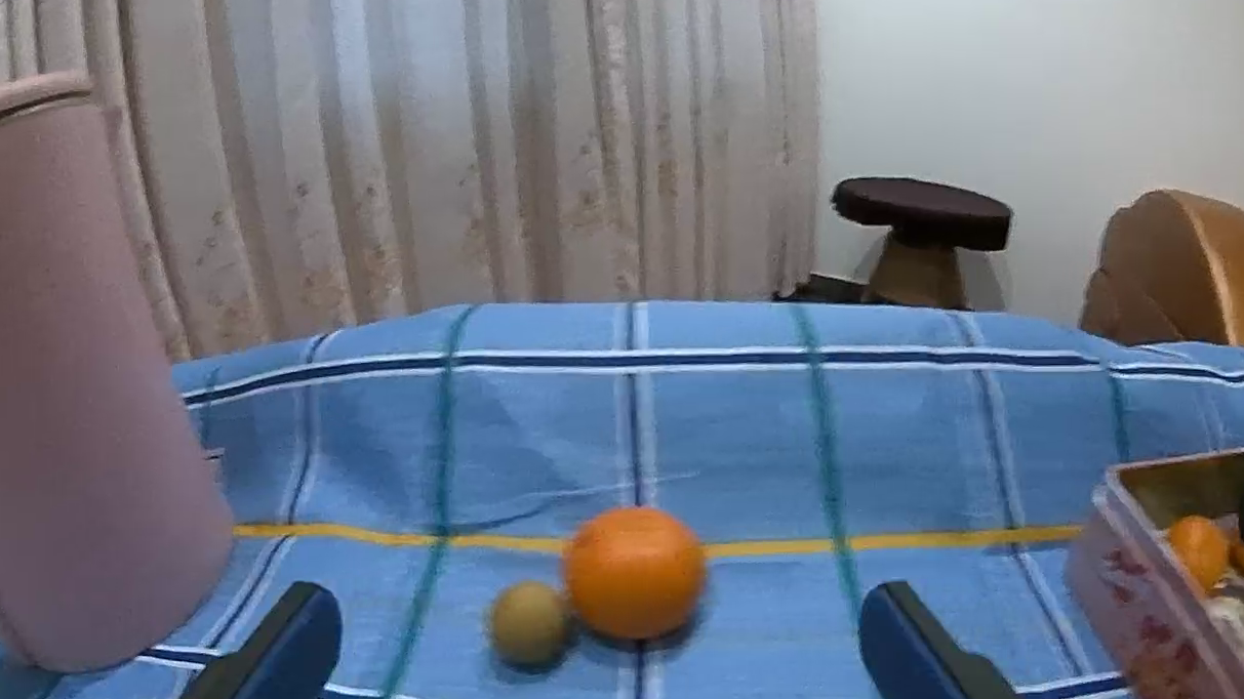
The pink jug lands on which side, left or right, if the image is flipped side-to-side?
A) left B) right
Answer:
B)
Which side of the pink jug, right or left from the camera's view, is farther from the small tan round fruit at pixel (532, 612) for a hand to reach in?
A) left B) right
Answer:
A)
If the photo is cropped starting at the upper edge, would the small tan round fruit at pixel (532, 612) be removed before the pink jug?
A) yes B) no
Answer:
B)
